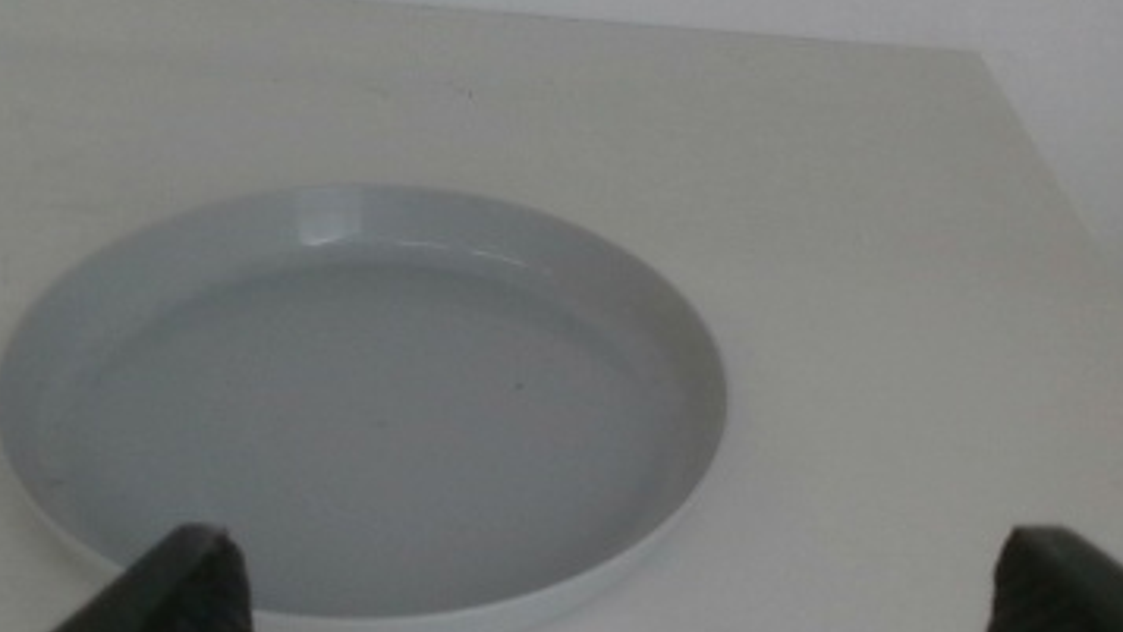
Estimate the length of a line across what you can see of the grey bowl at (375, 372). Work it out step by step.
Physical size: about 18.5 cm
Edge pixels: (1, 419), (721, 419)
Size in the image = 721 - 1 = 720 px
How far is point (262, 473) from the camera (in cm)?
36.6
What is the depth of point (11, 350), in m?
0.38
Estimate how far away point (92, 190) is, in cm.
48.1
